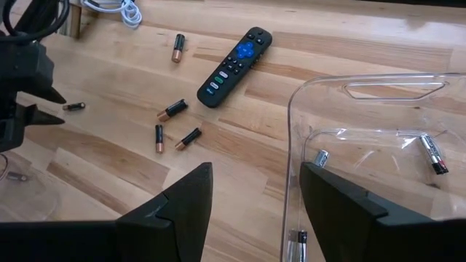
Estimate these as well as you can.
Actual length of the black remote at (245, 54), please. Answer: 5.5 in
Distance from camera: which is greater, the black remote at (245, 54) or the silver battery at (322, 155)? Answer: The black remote
